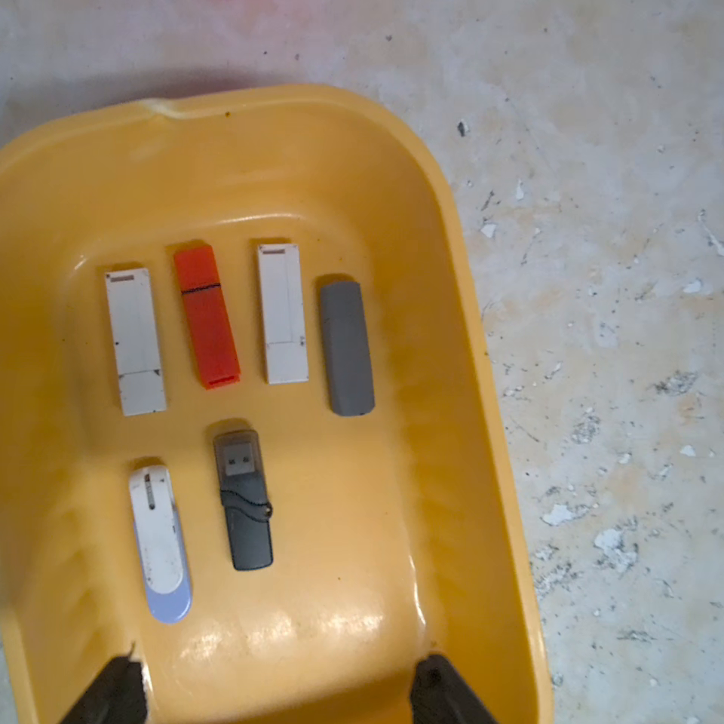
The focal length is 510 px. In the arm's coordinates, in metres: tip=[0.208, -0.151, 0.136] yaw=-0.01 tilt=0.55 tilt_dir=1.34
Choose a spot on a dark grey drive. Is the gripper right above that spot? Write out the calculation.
Dark grey drive: pixel (245, 509)
Where the gripper would land: (252, 540)
Error right in the picture ≈ -0.003 m
Error up in the picture ≈ 0.012 m
Picture right, in the arm's axes = (cos(yaw), sin(yaw)) = (cos(-0.01), sin(-0.01)) = (1.000, -0.010)
Picture up, in the arm's axes = (-sin(yaw), cos(yaw)) = (0.010, 1.000)
Move = error right × picture right + error up × picture up = -0.003 × (1.000, -0.010) + 0.012 × (0.010, 1.000) = (-0.003, 0.012) m
Goal = tip + move = (0.208, -0.151) + (-0.003, 0.012) = (0.205, -0.139) m
Distance to move = √((-0.003)² + 0.012²) = 0.012 m
Lined up (within 0.02 m)? 0.012 < 0.02, so yes
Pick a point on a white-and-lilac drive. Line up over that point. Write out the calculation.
White-and-lilac drive: pixel (158, 541)
Where the gripper would land: (252, 540)
Error right in the picture ≈ -0.038 m
Error up in the picture ≈ 0.002 m
Picture right, in the arm's axes = (cos(yaw), sin(yaw)) = (cos(-0.01), sin(-0.01)) = (1.000, -0.010)
Picture up, in the arm's axes = (-sin(yaw), cos(yaw)) = (0.010, 1.000)
Move = error right × picture right + error up × picture up = -0.038 × (1.000, -0.010) + 0.002 × (0.010, 1.000) = (-0.038, 0.002) m
Goal = tip + move = (0.208, -0.151) + (-0.038, 0.002) = (0.170, -0.149) m
Distance to move = √((-0.038)² + 0.002²) = 0.038 m
Lined up before moving (within 0.02 m)? 0.038 ≥ 0.02, so no
